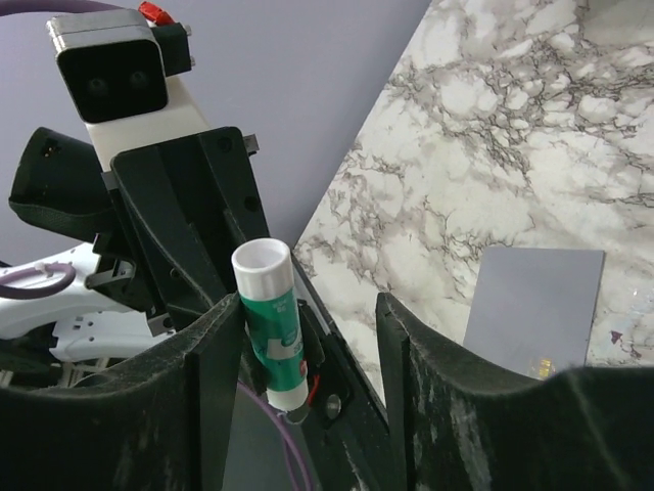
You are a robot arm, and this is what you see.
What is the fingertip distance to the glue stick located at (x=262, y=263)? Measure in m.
0.030m
